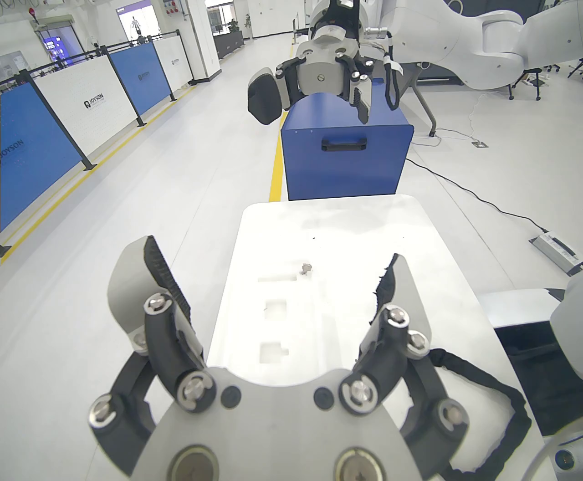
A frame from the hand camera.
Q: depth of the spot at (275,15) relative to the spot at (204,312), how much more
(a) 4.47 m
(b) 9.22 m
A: a
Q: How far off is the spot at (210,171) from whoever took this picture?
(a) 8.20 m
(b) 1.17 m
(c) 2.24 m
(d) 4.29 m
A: c
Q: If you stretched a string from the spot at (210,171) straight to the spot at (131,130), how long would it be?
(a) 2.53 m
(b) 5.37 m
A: a
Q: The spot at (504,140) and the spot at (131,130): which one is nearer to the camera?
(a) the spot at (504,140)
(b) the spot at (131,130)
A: a
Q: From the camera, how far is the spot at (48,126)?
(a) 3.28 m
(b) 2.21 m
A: b
